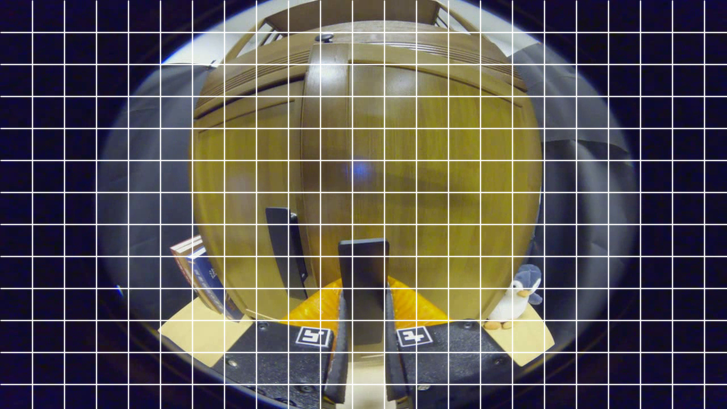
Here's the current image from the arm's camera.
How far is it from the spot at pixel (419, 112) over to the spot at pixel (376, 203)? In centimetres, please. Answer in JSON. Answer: {"value_cm": 10.9}
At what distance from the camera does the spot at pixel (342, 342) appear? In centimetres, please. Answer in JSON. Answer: {"value_cm": 6.3}
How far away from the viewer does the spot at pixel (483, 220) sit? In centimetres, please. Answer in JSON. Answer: {"value_cm": 16.6}
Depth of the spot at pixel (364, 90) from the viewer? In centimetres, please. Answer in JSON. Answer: {"value_cm": 13.9}
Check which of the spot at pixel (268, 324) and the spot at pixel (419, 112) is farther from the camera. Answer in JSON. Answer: {"value": "spot at pixel (419, 112)"}
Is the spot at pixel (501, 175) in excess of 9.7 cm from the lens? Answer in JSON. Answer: {"value": true}
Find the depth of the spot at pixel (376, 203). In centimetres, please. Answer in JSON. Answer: {"value_cm": 15.9}
